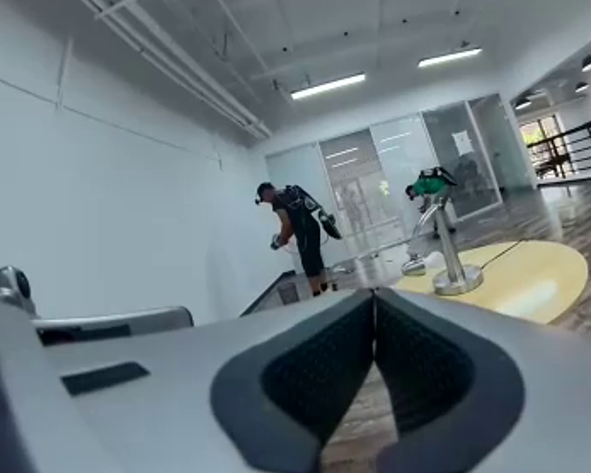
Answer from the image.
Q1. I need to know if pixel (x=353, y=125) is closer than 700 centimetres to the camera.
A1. yes

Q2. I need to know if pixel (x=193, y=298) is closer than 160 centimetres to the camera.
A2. no

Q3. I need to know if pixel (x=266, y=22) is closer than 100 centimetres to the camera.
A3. no

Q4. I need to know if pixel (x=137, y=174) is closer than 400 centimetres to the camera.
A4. yes

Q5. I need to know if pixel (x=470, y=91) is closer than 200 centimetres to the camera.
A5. no

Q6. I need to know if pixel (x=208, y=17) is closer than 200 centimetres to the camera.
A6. no

